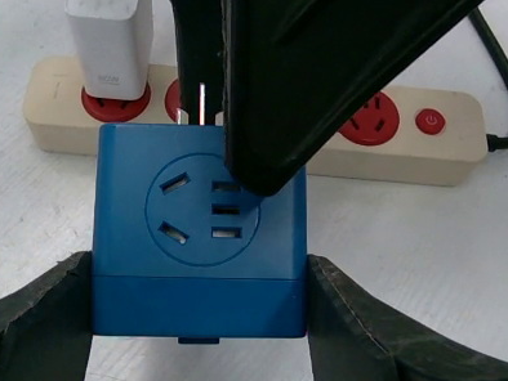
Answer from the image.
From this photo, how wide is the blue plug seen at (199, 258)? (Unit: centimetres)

6 cm.

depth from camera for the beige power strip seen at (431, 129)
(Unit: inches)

11 in.

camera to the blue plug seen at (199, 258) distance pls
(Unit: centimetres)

13 cm.

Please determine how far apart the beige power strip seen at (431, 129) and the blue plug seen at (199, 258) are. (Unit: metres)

0.19 m.

